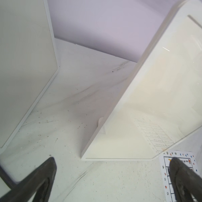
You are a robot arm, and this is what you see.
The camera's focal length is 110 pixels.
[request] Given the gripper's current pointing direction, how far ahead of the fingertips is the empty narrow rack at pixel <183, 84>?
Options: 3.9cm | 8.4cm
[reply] 8.4cm
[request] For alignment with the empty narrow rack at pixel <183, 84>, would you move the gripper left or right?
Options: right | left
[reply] right
